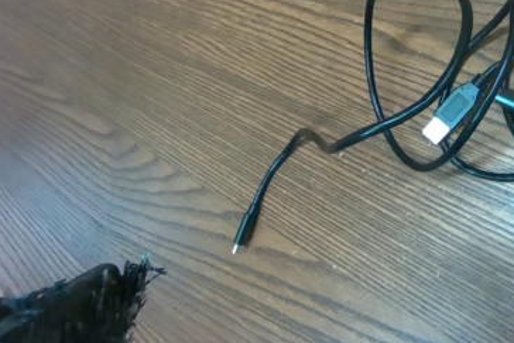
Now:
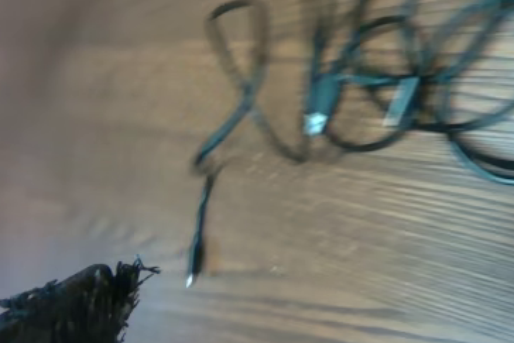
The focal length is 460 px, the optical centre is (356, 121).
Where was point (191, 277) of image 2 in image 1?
[236, 246]
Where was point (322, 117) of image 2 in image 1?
[443, 128]
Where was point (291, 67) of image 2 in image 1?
[421, 63]
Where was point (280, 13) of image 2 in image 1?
[424, 3]
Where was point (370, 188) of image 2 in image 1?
[478, 218]
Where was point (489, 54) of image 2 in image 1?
out of view
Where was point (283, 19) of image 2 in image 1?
[425, 10]
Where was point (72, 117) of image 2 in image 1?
[142, 36]
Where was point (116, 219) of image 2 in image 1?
[161, 156]
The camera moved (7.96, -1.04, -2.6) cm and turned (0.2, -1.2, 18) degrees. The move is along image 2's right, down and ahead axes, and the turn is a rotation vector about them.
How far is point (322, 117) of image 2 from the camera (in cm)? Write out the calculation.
Same point in image 1: (443, 128)
Lens distortion: small
Corrected for the turn = (443, 128) rotated by (-0.2, 1.2, -18) degrees = (451, 101)
Shift in x = 451 - 322 = 129 px
Pixels from centre = 451 - 356 = 95 px
Depth = (focal length * move right - pixels from centre * move ahead) / shift = (460 * 7.96 - 95 * (-2.6)) / 129 = (3661.6 - (-247)) / 129 = 3908.6 / 129 = 30.3 cm
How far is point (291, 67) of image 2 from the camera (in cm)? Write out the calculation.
Same point in image 1: (421, 63)
Lens distortion: small
Corrected for the turn = (421, 63) rotated by (-0.2, 1.2, -18) degrees = (410, 46)
Shift in x = 410 - 291 = 119 px
Pixels from centre = 410 - 356 = 54 px
Depth = (focal length * move right - pixels from centre * move ahead) / shift = (460 * 7.96 - 54 * (-2.6)) / 119 = (3661.6 - (-140.4)) / 119 = 3802 / 119 = 31.9 cm
